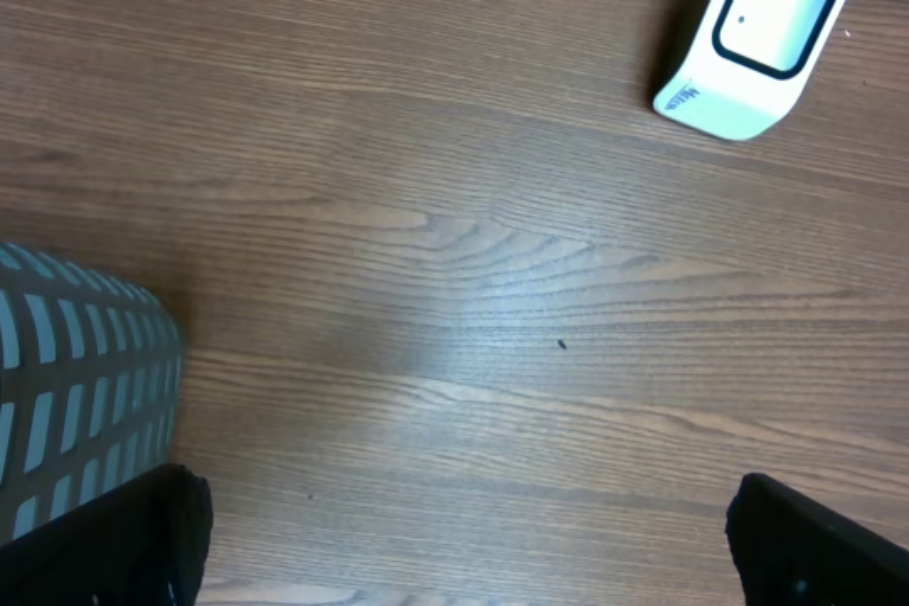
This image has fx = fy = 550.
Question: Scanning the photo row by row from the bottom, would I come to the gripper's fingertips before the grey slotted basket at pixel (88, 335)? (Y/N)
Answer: Y

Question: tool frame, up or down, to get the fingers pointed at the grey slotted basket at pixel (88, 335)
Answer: down

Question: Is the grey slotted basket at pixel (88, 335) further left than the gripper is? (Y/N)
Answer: Y

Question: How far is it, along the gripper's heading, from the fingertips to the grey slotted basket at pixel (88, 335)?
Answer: 12.2 cm

